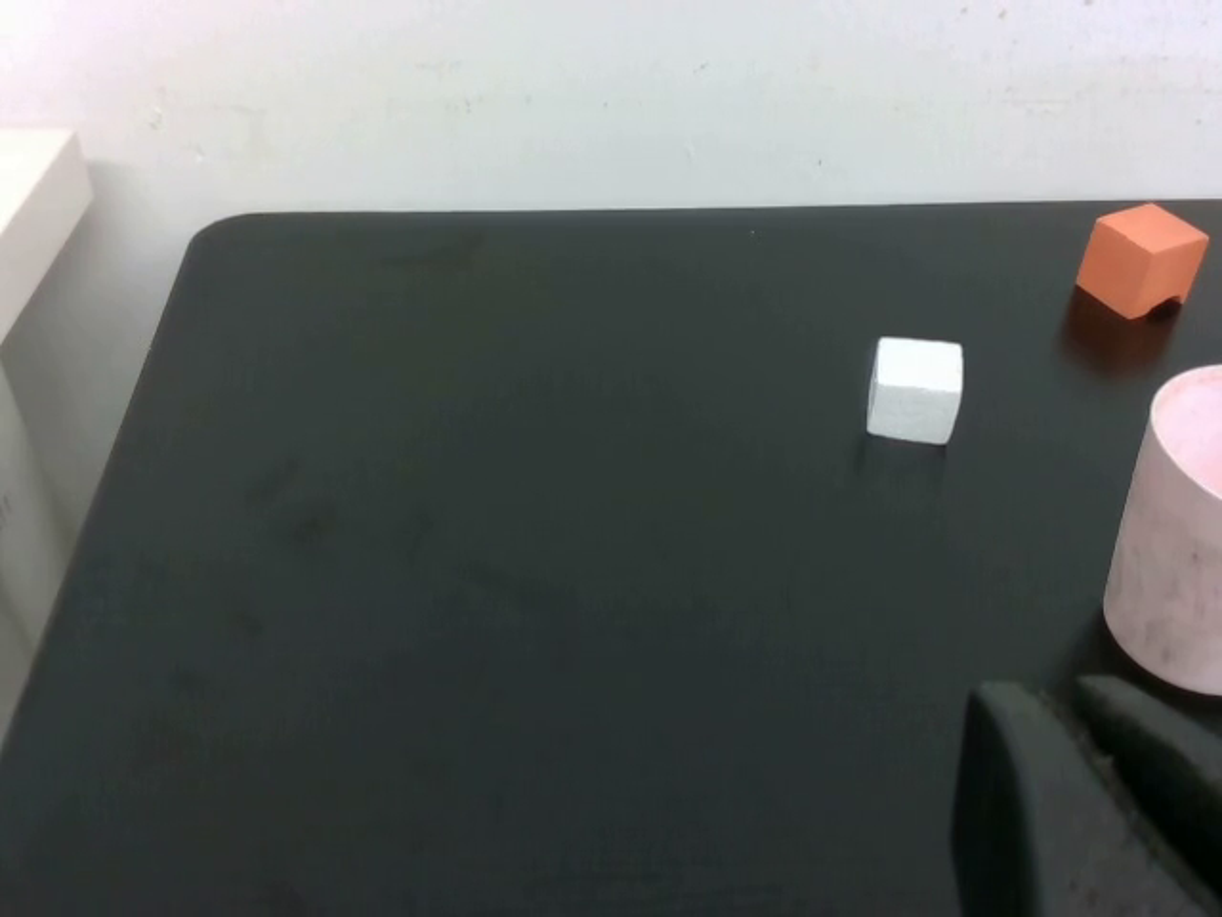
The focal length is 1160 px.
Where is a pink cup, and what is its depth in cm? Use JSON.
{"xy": [1169, 533], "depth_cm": 37.1}
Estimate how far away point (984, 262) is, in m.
0.608
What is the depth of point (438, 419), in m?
0.498
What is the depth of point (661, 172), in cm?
63.7
